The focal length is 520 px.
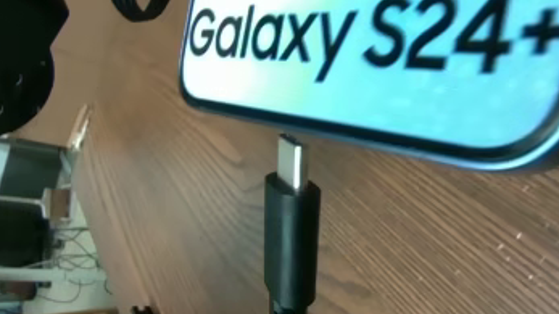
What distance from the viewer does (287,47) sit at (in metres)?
0.075

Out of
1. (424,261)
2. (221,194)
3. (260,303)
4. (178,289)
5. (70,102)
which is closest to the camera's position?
(424,261)

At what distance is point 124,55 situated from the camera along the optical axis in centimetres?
74.5

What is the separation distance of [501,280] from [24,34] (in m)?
0.228

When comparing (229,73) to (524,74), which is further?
(229,73)

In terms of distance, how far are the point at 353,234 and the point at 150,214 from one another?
1.040ft

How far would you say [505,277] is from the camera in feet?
0.801

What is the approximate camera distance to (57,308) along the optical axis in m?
2.575

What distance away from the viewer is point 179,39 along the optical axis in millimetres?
596

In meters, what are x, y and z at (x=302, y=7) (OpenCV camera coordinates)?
(0.003, -0.021, 0.073)

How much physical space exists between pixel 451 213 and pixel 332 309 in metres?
0.106

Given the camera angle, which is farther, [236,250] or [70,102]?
[70,102]

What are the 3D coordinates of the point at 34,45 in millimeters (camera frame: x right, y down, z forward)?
(-86, -39, 186)

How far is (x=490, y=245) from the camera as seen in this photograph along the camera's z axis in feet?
0.830

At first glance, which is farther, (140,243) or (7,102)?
(140,243)

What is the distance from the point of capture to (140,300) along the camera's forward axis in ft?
1.854

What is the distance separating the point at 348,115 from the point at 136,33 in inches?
27.84

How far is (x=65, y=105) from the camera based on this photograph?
830 mm

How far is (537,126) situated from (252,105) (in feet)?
0.141

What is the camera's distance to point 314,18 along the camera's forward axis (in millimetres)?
71

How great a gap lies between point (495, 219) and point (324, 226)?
0.411ft

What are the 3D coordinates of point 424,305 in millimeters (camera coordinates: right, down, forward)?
(78, 80, 277)

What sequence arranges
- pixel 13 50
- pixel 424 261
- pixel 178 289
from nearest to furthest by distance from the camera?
pixel 13 50 < pixel 424 261 < pixel 178 289
